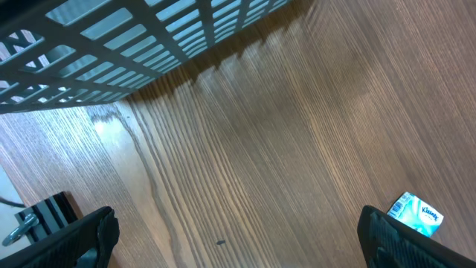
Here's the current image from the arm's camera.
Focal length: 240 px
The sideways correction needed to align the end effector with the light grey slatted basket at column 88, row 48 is 8.6 centimeters left.
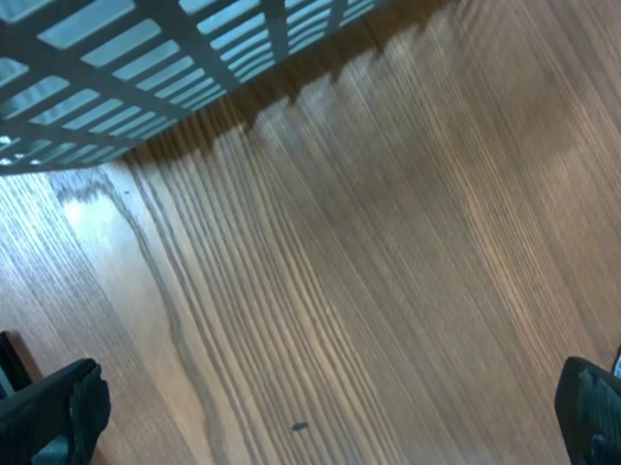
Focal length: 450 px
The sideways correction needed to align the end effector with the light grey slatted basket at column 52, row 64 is 8.5 centimeters left.
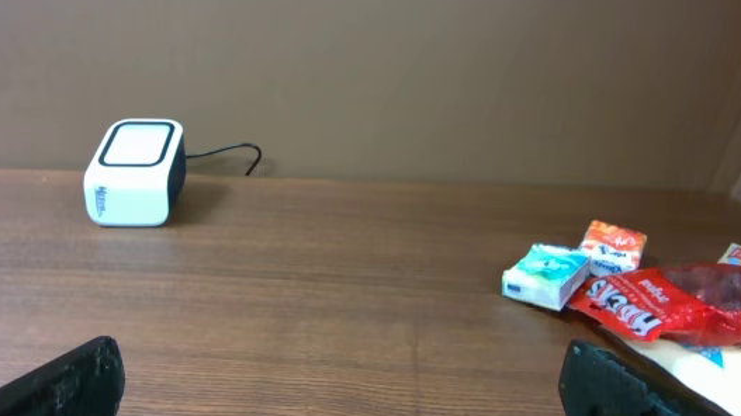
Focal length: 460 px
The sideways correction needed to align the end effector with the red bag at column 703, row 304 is 25.5 centimeters right.
